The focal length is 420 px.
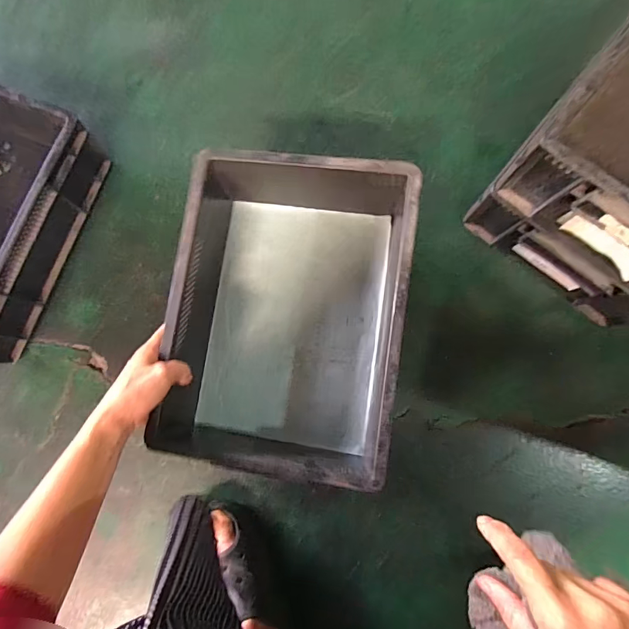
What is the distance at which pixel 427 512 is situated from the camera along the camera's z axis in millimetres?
581

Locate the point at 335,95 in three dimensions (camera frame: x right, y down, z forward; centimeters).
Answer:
(3.0, -33.8, 65.4)

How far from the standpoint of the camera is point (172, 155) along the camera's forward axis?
2.062 feet

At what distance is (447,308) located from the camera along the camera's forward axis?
1.955 feet

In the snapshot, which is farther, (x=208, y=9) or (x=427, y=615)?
(x=208, y=9)

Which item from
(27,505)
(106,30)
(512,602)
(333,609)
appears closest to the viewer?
(512,602)

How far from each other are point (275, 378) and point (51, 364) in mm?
332

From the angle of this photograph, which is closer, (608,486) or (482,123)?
(608,486)

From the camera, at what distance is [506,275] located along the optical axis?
61.4cm

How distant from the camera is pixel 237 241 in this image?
1.850 feet

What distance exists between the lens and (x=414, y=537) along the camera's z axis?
1.892 feet

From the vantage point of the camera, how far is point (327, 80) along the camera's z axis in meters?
0.658

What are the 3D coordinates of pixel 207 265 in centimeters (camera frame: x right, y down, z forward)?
(-14.2, -6.5, 54.9)

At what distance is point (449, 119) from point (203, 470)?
0.629 metres

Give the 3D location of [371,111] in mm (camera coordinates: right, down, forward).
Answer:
(85, -307, 644)

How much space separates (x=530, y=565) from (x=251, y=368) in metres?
0.350

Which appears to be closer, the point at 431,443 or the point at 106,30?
the point at 431,443

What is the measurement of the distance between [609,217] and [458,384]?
0.891 ft

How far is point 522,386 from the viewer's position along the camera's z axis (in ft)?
1.975

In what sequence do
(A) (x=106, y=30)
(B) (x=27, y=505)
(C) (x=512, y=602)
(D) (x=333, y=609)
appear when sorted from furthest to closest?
(A) (x=106, y=30) > (D) (x=333, y=609) > (B) (x=27, y=505) > (C) (x=512, y=602)

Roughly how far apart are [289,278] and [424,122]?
0.329 metres

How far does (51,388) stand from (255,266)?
13.45 inches

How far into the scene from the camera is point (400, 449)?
0.597 m
